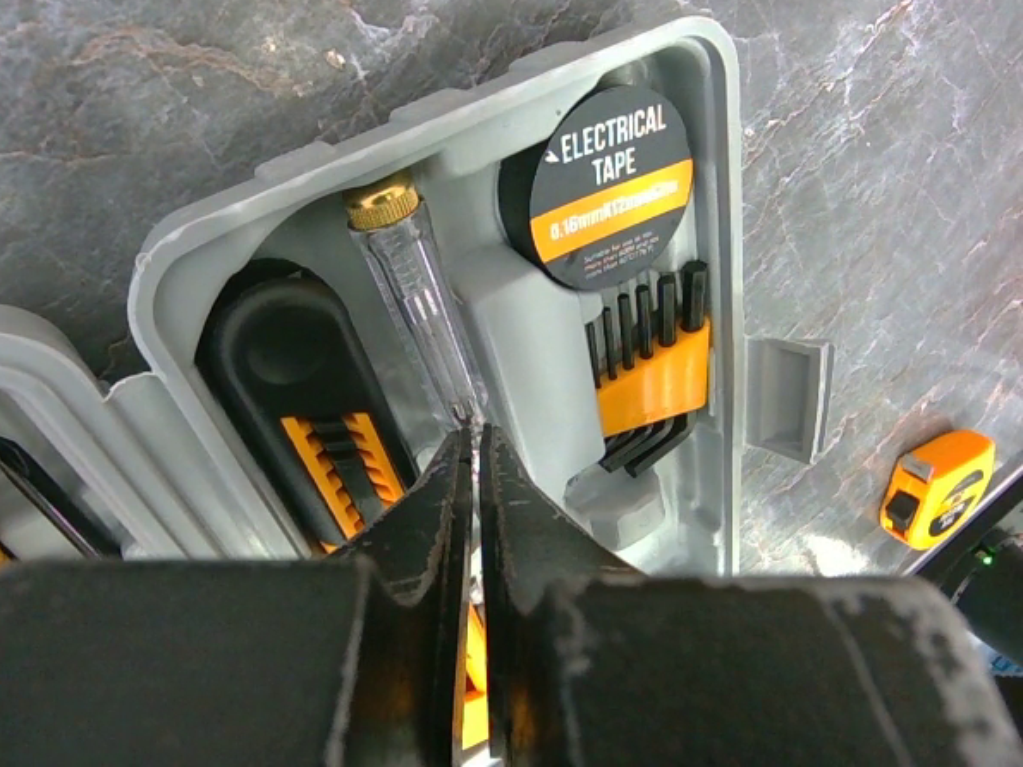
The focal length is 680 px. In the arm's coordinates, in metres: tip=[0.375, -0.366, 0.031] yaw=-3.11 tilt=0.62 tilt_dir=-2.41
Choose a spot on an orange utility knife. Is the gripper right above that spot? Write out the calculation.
Orange utility knife: pixel (327, 458)
Where the gripper would land: (437, 405)
Offset right in the image ≈ -0.034 m
Offset up in the image ≈ 0.011 m (measured in the arm's xy plane; from this camera angle, the point appears below the landing spot)
Image right, in the arm's axes = (cos(yaw), sin(yaw)) = (cos(-3.11), sin(-3.11)) = (-1.000, -0.032)
Image up, in the arm's axes = (-sin(yaw), cos(yaw)) = (0.032, -1.000)
Move = offset right × image right + offset up × image up = -0.034 × (-1.000, -0.032) + 0.011 × (0.032, -1.000) = (0.034, -0.010) m
Goal = tip + move = (0.375, -0.366) + (0.034, -0.010) = (0.409, -0.376) m
Distance to move = √(0.034² + (-0.010)²) = 0.035 m
Lined up (within 0.02 m)? 0.035 ≥ 0.02, so no
